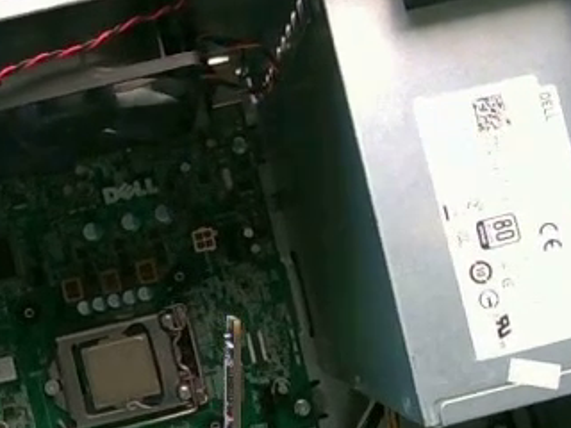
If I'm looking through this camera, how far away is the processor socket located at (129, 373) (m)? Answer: 0.339 metres
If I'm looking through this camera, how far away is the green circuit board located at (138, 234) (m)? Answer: 0.345 metres
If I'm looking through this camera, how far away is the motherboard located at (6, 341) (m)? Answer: 0.344 metres
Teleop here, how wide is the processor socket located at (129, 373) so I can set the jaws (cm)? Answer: 4.8 centimetres
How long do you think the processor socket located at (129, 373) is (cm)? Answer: 6.8 centimetres
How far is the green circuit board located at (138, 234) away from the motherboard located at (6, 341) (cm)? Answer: 8.3 centimetres
